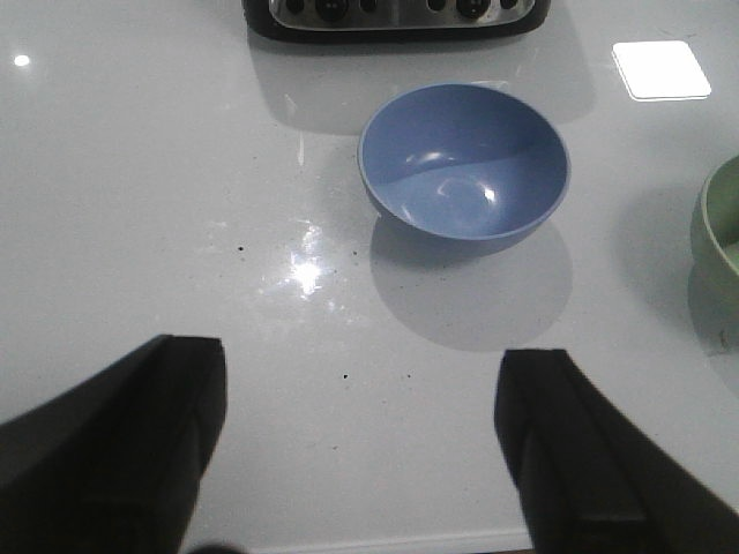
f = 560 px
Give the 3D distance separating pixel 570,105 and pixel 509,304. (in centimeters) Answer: 20.2 centimeters
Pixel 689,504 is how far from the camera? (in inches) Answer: 2.8 inches
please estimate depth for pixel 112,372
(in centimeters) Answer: 9.2 centimeters
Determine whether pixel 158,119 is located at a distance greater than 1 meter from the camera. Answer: no
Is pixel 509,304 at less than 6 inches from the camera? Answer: no
